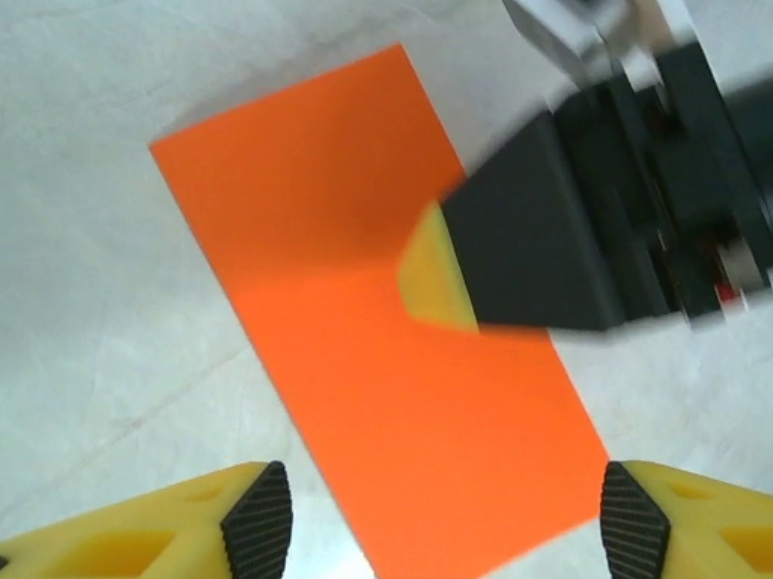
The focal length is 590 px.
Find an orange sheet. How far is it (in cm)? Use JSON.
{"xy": [456, 447], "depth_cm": 23.7}
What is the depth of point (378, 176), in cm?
23.7
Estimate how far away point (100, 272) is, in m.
0.179
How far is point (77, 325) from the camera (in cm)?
17.3
